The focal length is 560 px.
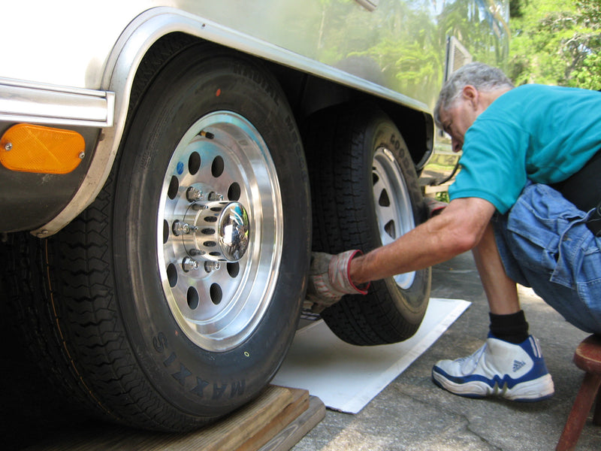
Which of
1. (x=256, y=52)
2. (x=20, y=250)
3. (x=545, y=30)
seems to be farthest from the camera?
(x=545, y=30)

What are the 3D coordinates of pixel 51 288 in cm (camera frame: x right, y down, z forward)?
(-44, 11, 99)

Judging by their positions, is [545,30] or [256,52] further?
[545,30]

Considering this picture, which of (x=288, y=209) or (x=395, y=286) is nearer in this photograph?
(x=288, y=209)

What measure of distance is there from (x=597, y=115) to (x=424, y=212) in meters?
0.92

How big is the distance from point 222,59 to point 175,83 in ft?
0.58

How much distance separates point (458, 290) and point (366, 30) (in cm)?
204

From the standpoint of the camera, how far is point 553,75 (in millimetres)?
17969

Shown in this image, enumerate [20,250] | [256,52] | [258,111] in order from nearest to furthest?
[20,250] → [256,52] → [258,111]

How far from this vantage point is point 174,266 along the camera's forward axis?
1.34 metres

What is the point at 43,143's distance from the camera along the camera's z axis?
809 millimetres

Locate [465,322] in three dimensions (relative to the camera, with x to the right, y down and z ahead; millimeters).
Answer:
(764, 451, 2617)

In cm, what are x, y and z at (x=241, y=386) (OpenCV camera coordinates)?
(-14, 37, 131)

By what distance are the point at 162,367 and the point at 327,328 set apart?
1375mm

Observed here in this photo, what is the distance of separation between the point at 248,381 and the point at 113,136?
0.69m

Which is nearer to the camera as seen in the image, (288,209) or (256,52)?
(256,52)

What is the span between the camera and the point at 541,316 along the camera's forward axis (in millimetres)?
2740

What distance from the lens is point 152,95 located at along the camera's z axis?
1.06 m

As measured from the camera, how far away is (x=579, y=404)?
4.67ft

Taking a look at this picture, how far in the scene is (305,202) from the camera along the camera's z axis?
1639 mm

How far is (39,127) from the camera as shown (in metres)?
0.80

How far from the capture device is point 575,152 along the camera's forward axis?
167 cm

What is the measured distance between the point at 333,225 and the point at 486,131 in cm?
55
